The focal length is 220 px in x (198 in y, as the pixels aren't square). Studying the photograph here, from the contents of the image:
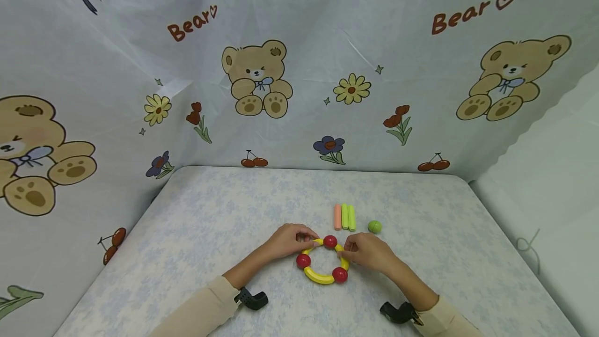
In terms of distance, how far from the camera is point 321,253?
544mm

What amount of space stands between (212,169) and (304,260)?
496mm

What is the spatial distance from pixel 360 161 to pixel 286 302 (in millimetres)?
506

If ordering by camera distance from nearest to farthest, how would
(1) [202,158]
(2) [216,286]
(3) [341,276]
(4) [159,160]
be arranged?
(2) [216,286], (3) [341,276], (4) [159,160], (1) [202,158]

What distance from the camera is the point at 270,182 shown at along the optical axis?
0.740 meters

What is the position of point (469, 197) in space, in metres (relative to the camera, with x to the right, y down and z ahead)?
(0.525, 0.099, 0.670)

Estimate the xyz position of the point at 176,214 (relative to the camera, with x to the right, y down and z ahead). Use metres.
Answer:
(-0.356, 0.151, 0.651)

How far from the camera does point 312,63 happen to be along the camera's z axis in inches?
20.87

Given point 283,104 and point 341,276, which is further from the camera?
point 283,104

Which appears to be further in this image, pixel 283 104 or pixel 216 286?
pixel 283 104

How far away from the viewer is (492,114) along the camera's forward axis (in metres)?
0.598

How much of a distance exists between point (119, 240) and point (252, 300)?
0.410 m

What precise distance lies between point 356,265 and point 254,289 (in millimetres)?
242

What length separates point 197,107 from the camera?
2.207 ft

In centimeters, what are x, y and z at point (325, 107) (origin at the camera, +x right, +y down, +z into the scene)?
(7.8, -18.2, 59.5)

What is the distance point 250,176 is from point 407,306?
568 millimetres

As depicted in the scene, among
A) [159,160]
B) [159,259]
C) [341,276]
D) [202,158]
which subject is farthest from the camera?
[202,158]

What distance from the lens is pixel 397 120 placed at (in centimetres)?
63.1

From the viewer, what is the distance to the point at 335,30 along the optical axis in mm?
476

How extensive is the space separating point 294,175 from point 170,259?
0.436 meters

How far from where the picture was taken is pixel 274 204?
670mm

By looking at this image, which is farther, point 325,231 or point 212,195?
point 212,195

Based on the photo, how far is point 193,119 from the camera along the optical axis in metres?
0.693
